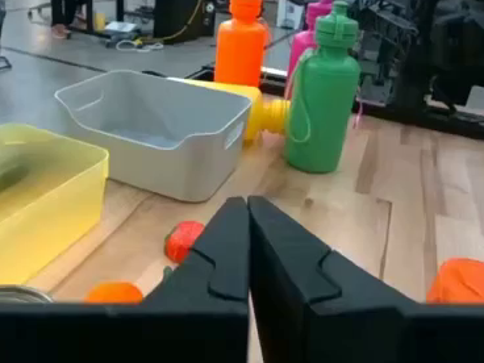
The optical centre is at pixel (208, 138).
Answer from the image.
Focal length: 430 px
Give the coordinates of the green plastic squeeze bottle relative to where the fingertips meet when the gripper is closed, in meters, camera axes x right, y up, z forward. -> (0.116, 0.067, 0.364)
